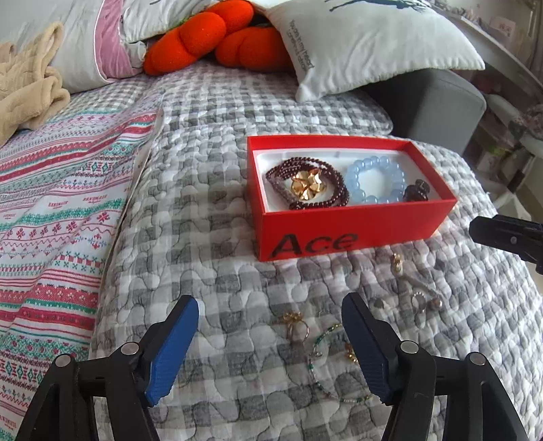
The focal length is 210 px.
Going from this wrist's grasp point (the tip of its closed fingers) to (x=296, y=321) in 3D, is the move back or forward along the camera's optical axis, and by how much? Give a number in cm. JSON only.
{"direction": "forward", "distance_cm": 3.6}

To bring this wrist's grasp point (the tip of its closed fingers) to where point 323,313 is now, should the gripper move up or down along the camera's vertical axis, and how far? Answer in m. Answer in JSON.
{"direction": "down", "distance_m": 0.028}

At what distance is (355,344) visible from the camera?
83 mm

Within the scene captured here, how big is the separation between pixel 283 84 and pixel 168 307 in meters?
0.508

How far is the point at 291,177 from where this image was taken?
7.88 inches

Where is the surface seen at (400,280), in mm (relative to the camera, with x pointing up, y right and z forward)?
(-45, 111, 195)

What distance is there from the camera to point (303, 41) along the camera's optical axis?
0.376 m

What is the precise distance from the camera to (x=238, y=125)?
332 mm

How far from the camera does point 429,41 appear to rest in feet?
0.951

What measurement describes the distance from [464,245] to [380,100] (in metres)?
0.381

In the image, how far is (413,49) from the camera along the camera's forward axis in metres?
0.307

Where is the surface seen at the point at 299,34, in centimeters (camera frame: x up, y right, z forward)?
(37.8, 5.3, 37.9)

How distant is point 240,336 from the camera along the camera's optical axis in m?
0.157

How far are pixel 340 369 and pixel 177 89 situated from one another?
55.6 centimetres

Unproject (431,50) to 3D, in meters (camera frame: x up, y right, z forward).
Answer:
(0.321, 0.286, 0.296)

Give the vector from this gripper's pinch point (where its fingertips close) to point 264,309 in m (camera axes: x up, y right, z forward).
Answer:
(-0.023, -0.006, 0.042)

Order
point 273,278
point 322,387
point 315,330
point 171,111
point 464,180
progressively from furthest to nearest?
point 171,111 → point 464,180 → point 273,278 → point 315,330 → point 322,387

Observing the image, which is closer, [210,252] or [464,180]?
[210,252]

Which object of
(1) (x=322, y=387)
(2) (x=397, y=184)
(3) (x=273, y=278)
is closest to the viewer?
(1) (x=322, y=387)

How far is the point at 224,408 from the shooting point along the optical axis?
0.404 feet

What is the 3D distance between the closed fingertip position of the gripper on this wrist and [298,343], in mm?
54

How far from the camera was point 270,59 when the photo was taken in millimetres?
494

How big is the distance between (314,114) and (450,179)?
0.826 feet

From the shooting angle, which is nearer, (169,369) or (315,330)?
(169,369)

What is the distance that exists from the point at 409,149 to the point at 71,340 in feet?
1.351

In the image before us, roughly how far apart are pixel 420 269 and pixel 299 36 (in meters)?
0.457

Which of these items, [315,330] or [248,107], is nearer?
[315,330]
